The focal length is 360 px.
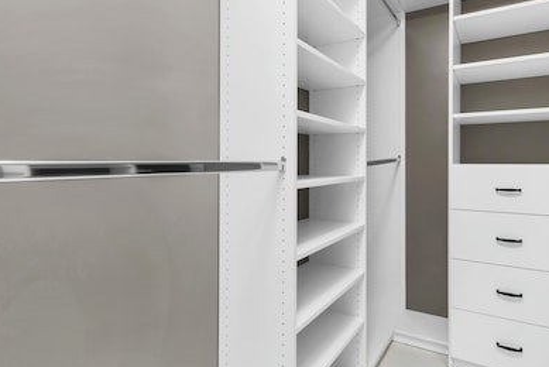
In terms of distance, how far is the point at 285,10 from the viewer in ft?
3.59

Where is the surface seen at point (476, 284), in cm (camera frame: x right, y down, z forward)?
(108, 53, 183)

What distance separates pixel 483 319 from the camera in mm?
1816

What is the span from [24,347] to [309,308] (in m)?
0.81

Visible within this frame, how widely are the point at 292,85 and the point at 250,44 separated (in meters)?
0.23

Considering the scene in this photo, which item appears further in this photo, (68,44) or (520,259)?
(520,259)

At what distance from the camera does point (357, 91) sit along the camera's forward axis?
1.68 metres

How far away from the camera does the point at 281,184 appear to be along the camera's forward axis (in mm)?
1174

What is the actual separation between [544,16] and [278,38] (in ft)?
5.18

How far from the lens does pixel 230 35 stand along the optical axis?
4.01ft

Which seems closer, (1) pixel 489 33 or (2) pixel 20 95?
(2) pixel 20 95

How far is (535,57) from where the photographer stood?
62.6 inches

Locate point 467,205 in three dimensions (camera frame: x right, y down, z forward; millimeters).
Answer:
(1044, 112, 1822)

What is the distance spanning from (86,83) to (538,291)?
6.70 ft

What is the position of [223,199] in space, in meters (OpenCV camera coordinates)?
(-0.17, 0.05, 1.27)

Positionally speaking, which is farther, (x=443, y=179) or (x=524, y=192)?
(x=443, y=179)

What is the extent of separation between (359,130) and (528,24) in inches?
48.5

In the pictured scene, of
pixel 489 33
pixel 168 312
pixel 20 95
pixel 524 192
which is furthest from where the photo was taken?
pixel 489 33

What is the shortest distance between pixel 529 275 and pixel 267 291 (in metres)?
1.36

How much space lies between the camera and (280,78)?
1.12 m

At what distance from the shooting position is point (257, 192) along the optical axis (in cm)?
121

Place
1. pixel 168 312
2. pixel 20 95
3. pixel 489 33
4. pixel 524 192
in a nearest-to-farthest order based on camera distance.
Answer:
1. pixel 20 95
2. pixel 168 312
3. pixel 524 192
4. pixel 489 33

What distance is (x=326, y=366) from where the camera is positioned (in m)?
1.40
